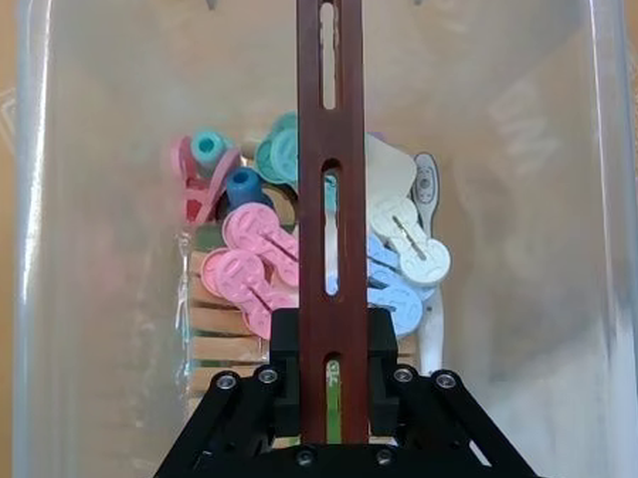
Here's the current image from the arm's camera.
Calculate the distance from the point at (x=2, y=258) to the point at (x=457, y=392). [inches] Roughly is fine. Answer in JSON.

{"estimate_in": 15}

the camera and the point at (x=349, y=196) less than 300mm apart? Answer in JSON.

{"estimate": true}

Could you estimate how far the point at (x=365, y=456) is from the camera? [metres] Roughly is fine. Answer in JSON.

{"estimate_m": 0.12}

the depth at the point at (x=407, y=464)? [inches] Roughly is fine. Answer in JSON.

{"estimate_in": 5}

